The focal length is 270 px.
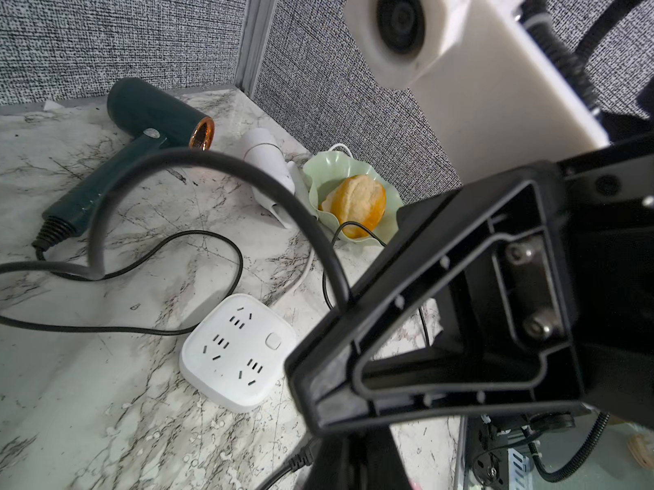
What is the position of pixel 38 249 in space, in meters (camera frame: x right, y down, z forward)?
(-0.269, 0.004, 0.284)

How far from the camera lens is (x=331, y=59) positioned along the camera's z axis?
58.3 centimetres

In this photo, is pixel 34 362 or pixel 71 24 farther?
pixel 71 24

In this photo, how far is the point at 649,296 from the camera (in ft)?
0.19

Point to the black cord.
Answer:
(205, 159)

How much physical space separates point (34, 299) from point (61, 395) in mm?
89

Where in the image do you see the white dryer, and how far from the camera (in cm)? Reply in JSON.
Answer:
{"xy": [266, 156], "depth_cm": 43.5}

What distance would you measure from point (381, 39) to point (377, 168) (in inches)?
22.68

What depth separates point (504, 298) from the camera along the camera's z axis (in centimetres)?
6.9

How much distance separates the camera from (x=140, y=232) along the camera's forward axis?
348 mm

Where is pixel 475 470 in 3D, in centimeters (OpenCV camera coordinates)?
(19.8, 28.2, 34.3)

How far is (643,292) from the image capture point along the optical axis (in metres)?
0.06

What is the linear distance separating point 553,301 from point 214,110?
615 mm

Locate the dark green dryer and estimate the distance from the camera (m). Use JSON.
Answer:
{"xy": [154, 114], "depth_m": 0.387}

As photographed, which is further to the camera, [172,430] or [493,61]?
[172,430]

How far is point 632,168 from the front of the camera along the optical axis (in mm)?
57

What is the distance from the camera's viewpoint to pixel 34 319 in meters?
0.26

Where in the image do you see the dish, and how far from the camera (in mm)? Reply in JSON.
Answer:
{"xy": [323, 173], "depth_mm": 528}

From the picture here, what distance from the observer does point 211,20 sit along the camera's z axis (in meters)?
0.55

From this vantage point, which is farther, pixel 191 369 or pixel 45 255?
pixel 45 255

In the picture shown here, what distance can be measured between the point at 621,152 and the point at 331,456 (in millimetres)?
96
